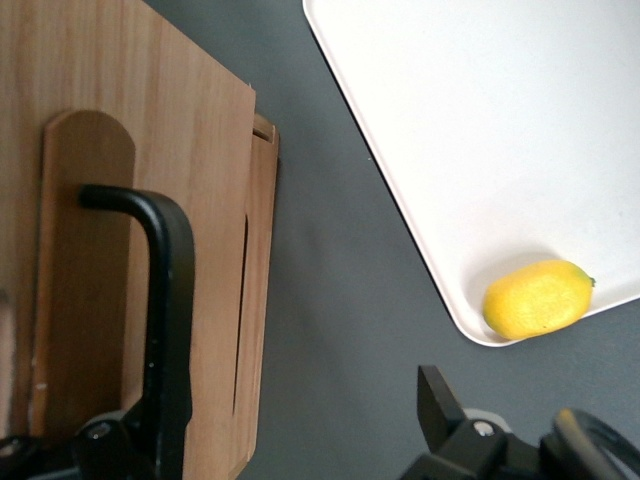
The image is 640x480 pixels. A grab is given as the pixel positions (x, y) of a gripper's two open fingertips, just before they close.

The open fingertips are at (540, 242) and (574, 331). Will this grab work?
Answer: Yes

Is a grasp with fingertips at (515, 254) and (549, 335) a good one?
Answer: Yes

